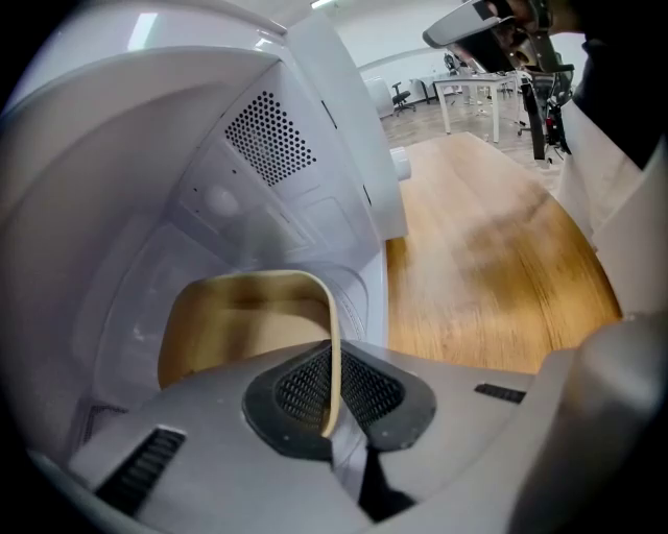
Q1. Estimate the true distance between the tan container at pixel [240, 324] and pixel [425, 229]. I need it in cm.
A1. 25.7cm

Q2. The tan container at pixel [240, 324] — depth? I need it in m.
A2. 0.133m

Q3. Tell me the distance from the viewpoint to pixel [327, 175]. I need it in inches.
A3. 4.1in

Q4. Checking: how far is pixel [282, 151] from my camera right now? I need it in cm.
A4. 9.2cm

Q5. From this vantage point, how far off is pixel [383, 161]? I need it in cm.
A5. 12.7cm

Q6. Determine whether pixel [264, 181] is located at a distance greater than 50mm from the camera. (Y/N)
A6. Y

